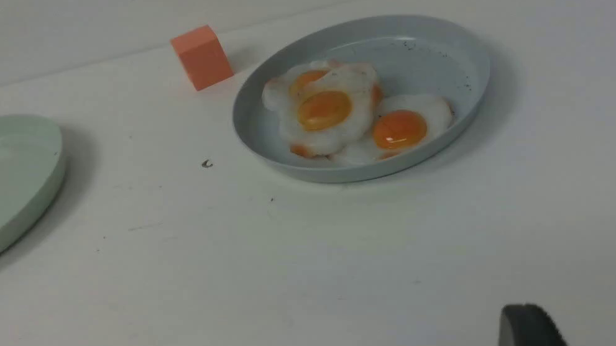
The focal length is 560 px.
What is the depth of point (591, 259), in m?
0.28
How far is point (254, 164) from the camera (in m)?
0.40
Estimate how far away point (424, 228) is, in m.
0.32
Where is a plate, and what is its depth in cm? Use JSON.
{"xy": [428, 56], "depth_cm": 44.0}
